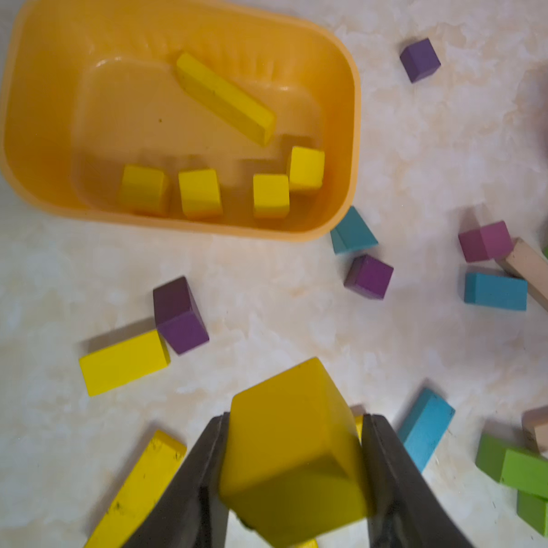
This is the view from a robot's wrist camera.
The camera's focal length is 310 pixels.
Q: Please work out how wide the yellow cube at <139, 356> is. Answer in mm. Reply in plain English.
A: A grasp on the yellow cube at <139, 356> requires a jaw opening of about 30 millimetres.
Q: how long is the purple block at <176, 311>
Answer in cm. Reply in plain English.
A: Tip to tip, the purple block at <176, 311> measures about 5.6 centimetres.
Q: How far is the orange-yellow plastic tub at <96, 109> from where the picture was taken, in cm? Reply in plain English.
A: The orange-yellow plastic tub at <96, 109> appears at a camera distance of 26.4 centimetres.
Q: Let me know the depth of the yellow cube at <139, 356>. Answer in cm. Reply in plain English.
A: The z-distance from the camera to the yellow cube at <139, 356> is 24.4 centimetres.
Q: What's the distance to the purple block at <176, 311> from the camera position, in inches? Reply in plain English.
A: Looking through the camera, the purple block at <176, 311> is about 9.5 inches away.
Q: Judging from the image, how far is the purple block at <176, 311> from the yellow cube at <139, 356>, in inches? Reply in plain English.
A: The real-world distance between the purple block at <176, 311> and the yellow cube at <139, 356> is approximately 1.8 inches.
